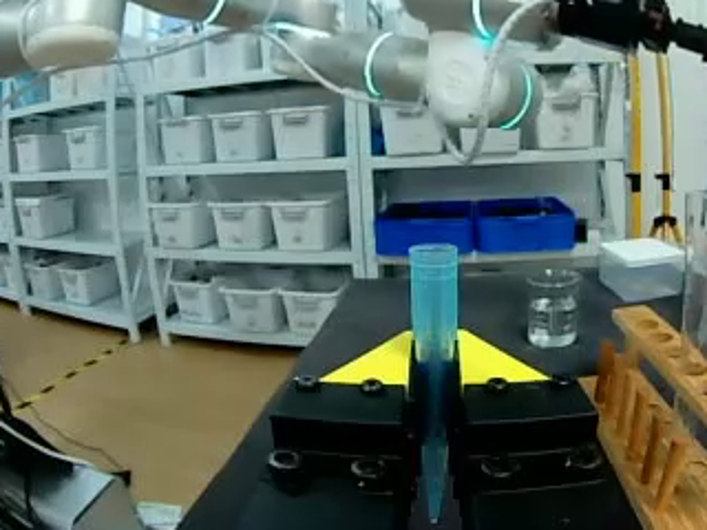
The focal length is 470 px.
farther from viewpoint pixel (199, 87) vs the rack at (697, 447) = pixel (199, 87)
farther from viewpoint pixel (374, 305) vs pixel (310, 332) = pixel (310, 332)
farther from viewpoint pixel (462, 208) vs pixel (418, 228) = pixel (462, 208)
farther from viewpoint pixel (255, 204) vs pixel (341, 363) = pixel (255, 204)
